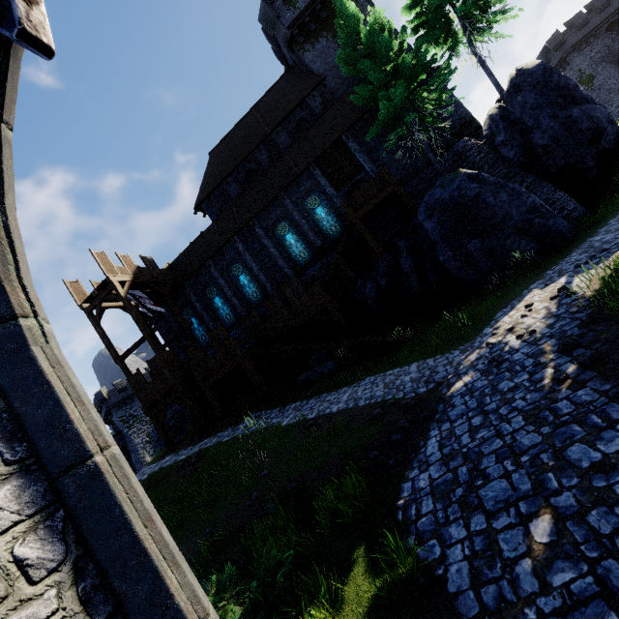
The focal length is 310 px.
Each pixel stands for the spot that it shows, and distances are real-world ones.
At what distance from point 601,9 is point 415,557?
61.9m

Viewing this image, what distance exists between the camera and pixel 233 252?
24906mm

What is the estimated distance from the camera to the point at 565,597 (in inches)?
100.0

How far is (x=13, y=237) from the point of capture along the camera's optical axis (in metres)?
2.46

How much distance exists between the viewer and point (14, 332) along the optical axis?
226 cm

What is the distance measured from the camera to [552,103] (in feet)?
54.2

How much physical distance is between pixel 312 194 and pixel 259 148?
7.96 metres

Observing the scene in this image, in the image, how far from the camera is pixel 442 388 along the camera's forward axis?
27.7 ft

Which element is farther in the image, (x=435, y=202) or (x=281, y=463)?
(x=435, y=202)

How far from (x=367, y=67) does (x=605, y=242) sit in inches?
572

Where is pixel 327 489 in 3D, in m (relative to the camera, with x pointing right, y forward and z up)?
(0.39, 6.72, -3.92)

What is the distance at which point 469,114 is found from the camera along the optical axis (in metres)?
22.3

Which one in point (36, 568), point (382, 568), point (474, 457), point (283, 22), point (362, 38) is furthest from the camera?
point (283, 22)

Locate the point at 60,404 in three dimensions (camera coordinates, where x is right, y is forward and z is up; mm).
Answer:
(-1776, 2207, -679)

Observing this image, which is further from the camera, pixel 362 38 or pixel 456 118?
pixel 456 118

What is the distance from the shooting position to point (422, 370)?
10531 mm

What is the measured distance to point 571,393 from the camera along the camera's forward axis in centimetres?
478

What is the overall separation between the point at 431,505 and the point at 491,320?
860 cm

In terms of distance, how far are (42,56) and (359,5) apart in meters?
32.3

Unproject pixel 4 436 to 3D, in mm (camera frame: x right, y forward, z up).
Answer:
(-2012, 2041, -839)

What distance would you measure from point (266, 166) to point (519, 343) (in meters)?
24.7

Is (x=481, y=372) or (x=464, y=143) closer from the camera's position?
(x=481, y=372)

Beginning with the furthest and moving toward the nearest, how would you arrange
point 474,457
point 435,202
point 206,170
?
1. point 206,170
2. point 435,202
3. point 474,457
